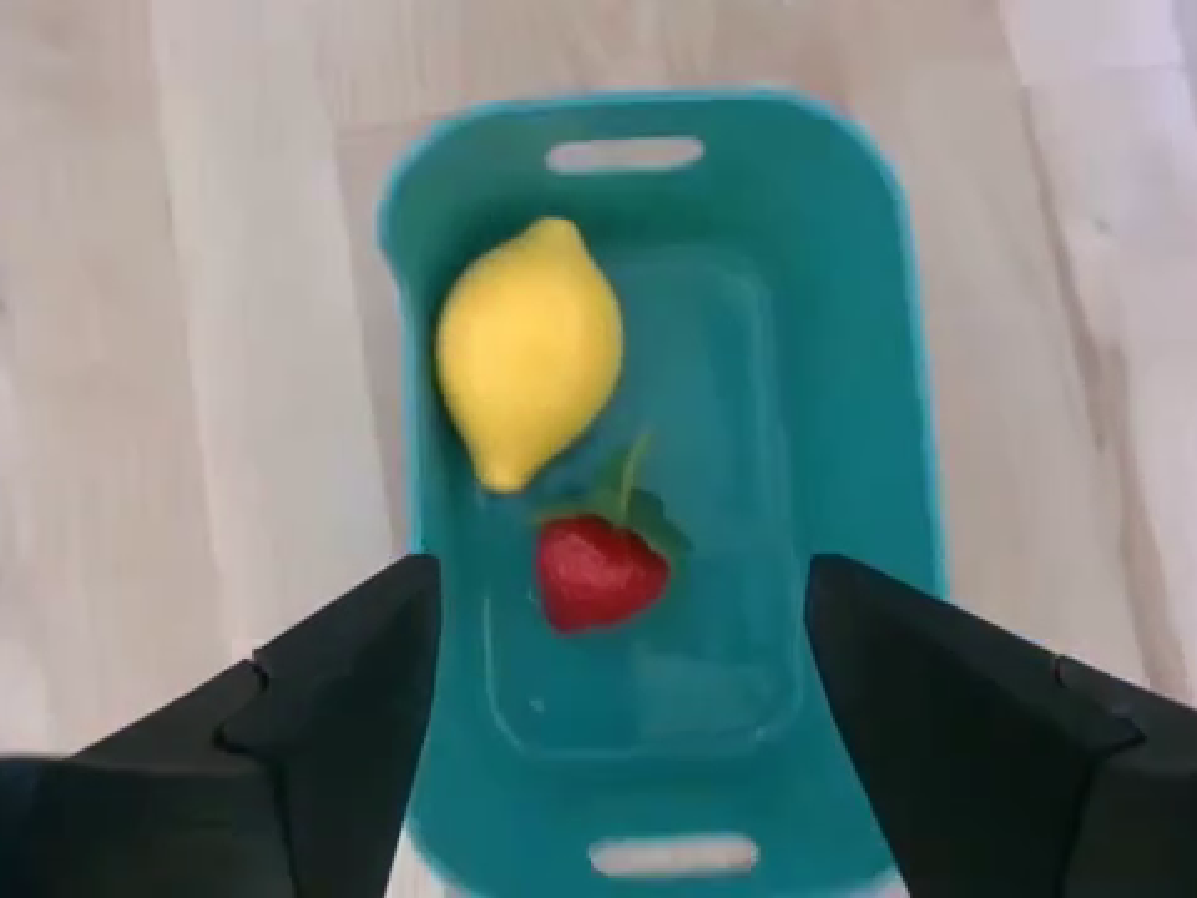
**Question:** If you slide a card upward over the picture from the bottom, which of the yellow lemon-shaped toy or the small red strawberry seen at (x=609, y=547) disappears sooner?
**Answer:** the small red strawberry

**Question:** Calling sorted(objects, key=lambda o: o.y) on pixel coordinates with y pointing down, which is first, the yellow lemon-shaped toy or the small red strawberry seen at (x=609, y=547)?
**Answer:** the yellow lemon-shaped toy

